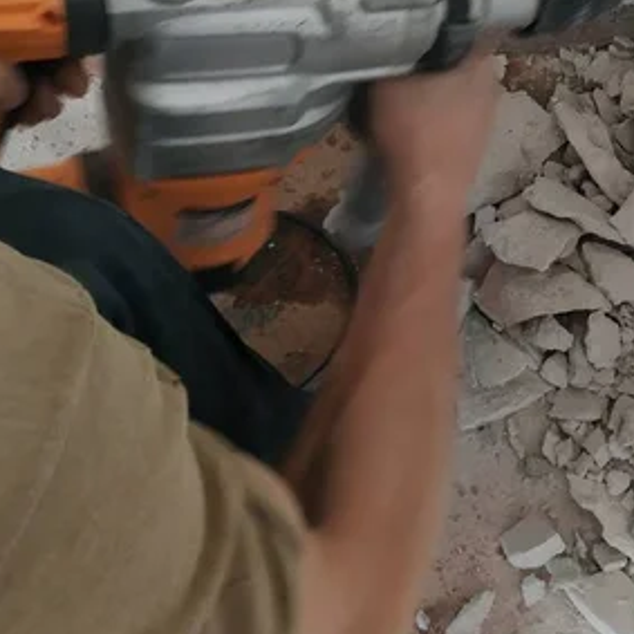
Seen from the camera, the concrete chunk seen at column 536, row 294 lies at a depth of 1.6 m.
